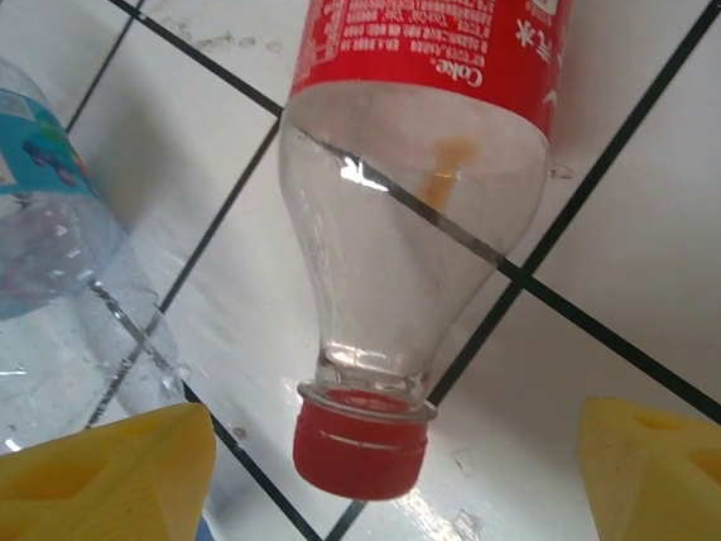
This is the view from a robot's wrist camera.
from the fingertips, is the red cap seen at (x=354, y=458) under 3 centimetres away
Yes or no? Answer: Yes.
